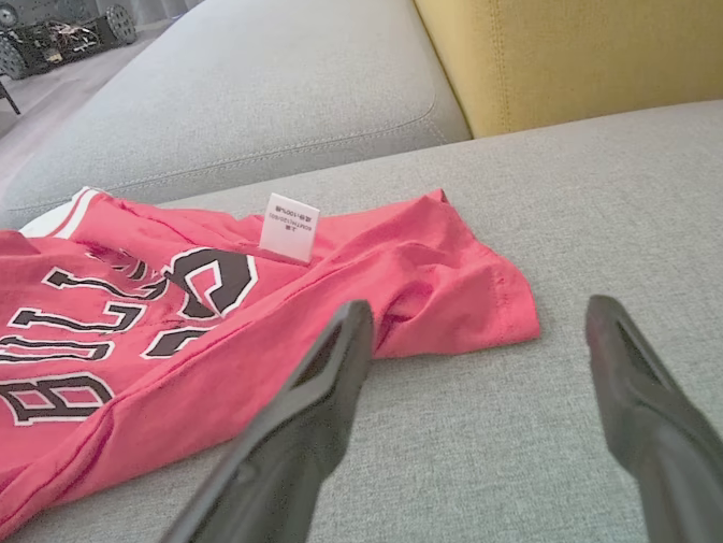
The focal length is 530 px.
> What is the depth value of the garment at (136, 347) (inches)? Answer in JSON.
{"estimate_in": 10.9}
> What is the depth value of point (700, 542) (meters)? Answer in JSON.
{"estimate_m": 0.055}
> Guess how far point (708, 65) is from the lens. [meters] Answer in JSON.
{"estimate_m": 0.482}
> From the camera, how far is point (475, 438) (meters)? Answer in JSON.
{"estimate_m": 0.207}
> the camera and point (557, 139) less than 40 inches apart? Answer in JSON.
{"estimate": true}
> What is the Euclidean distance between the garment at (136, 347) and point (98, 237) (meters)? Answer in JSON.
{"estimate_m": 0.110}
